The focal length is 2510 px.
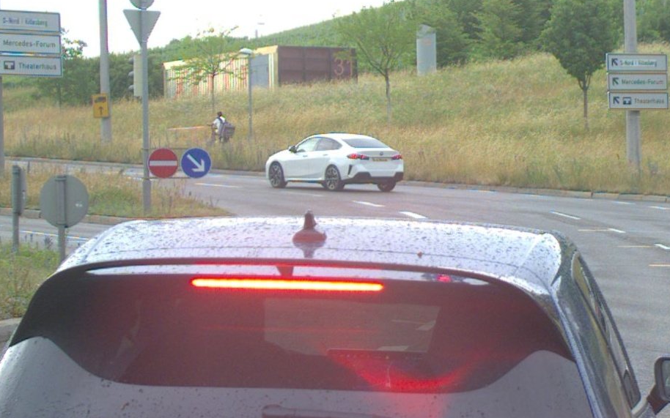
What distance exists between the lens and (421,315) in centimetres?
518

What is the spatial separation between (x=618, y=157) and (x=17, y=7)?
20134 millimetres

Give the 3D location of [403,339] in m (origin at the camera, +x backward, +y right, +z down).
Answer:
(-5.08, 0.14, 0.26)

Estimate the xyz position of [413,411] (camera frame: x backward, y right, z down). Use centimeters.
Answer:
(-578, 18, 46)

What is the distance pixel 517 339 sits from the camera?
16.4ft

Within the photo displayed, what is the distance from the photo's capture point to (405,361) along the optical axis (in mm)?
5140

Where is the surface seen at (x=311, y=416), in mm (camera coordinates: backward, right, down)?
(-4990, -46, 410)

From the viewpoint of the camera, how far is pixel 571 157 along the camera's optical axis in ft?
238

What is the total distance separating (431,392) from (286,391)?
1.04 ft

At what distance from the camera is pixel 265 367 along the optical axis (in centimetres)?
586

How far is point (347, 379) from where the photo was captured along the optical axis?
506 cm

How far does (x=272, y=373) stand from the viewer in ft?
16.5

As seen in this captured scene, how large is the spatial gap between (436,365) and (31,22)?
5467cm

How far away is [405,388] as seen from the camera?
16.5 ft

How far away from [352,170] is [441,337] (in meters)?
58.7

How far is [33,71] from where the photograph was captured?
59.0m
